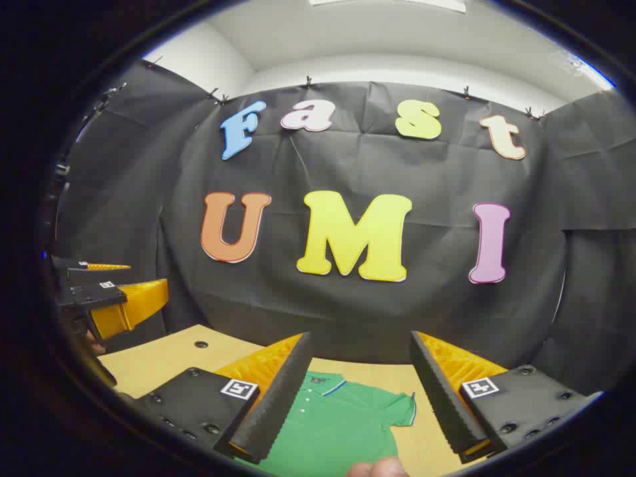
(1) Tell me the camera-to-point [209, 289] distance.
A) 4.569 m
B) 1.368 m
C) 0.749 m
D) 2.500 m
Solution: C
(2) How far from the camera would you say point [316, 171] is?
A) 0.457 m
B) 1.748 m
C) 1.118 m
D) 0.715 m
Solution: D
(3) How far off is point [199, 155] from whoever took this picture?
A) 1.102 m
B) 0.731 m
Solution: B
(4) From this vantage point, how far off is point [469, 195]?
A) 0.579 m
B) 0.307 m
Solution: A
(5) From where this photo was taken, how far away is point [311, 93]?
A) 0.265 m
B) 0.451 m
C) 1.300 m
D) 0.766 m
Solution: D
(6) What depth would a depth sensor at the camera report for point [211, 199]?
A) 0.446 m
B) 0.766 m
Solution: B
